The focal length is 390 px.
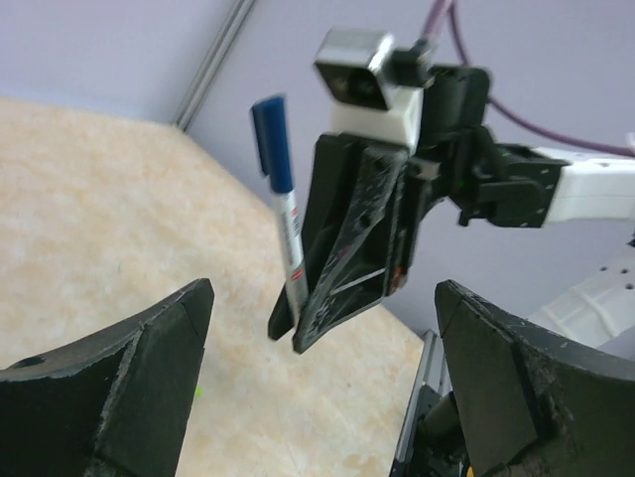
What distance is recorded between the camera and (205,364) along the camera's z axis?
38.5 cm

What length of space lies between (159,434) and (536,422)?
9.1 centimetres

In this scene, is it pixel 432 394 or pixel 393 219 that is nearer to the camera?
pixel 393 219

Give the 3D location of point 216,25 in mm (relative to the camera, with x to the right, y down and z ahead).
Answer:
(-222, -448, 806)

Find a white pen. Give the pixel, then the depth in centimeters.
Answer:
(290, 243), 18.6 centimeters

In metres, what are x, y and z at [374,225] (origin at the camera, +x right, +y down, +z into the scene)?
(0.032, -0.009, 0.239)

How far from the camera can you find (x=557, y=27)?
627mm

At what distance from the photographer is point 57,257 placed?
37.5 centimetres

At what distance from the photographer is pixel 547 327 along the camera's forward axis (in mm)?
423

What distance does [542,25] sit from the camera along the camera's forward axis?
634 millimetres

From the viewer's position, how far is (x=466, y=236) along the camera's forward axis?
2.441 ft

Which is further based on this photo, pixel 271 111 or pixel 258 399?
pixel 258 399

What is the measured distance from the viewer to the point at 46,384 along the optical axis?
6.1 centimetres

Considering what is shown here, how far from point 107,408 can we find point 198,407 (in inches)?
11.59

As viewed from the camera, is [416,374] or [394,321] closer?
[416,374]

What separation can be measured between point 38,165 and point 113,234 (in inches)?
5.17

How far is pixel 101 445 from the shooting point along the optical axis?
0.251 feet
